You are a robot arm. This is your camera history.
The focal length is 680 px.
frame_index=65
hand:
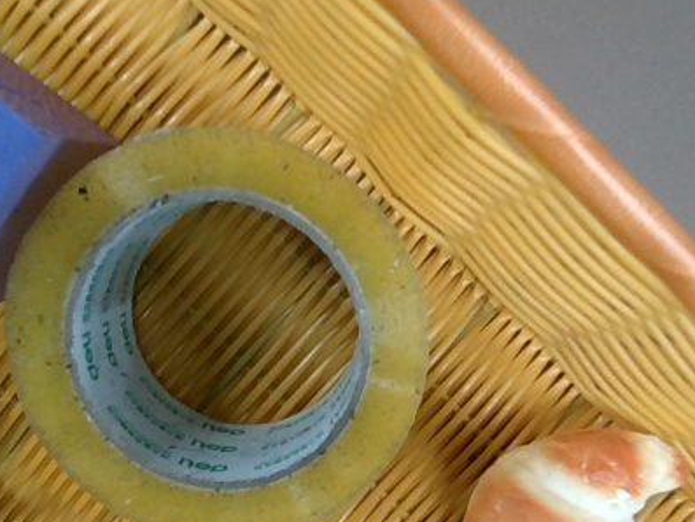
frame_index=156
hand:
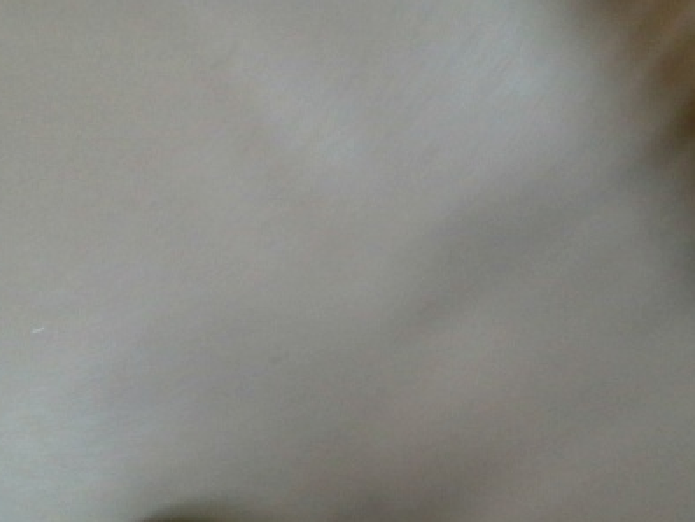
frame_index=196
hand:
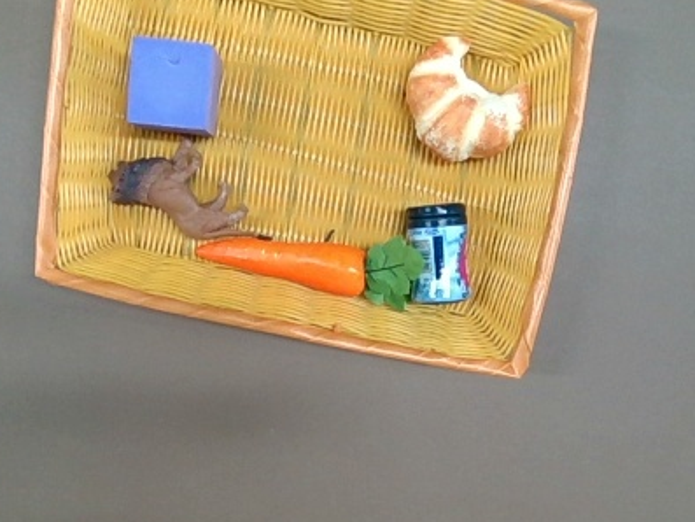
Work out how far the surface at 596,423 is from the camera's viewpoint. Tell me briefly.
603mm from the camera.
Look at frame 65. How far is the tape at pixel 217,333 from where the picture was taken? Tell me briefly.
230mm or so.
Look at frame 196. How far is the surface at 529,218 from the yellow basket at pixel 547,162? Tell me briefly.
That's roughly 46mm.
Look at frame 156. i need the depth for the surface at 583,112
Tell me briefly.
Approximately 272mm.
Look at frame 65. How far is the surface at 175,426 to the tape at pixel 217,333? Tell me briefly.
Approximately 36mm.
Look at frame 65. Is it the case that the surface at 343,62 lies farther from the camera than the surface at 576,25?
no
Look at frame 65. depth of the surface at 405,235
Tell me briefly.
I'd estimate 223mm.
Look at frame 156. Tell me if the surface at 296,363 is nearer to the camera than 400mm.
yes
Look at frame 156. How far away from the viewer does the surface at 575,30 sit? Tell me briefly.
It's 269mm away.
